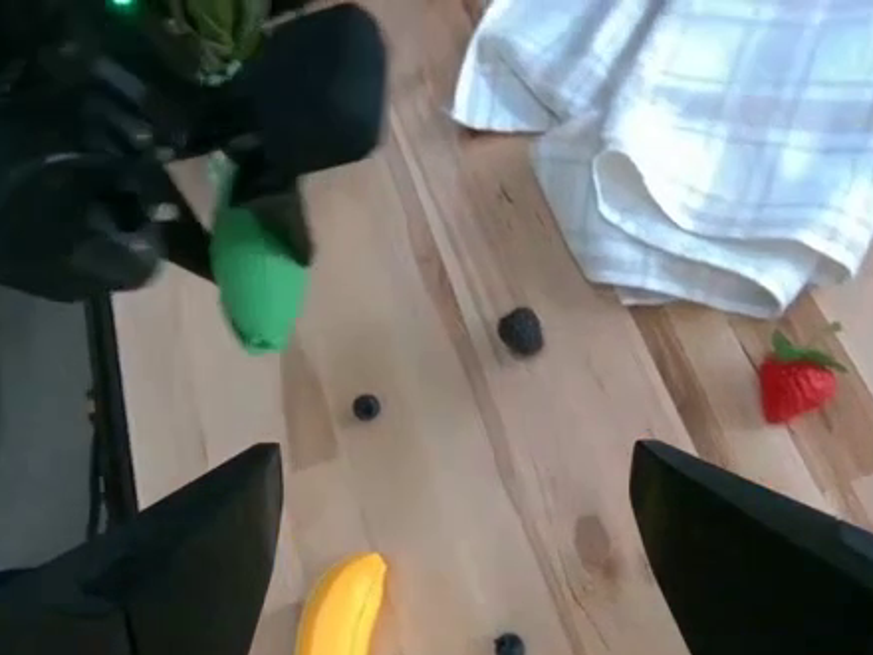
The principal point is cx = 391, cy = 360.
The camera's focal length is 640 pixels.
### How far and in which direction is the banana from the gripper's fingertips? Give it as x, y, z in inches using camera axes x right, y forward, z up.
(-1.6, 8.2, -4.1)

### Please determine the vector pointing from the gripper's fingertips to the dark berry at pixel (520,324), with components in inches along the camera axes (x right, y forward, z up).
(2.1, 9.6, 1.4)

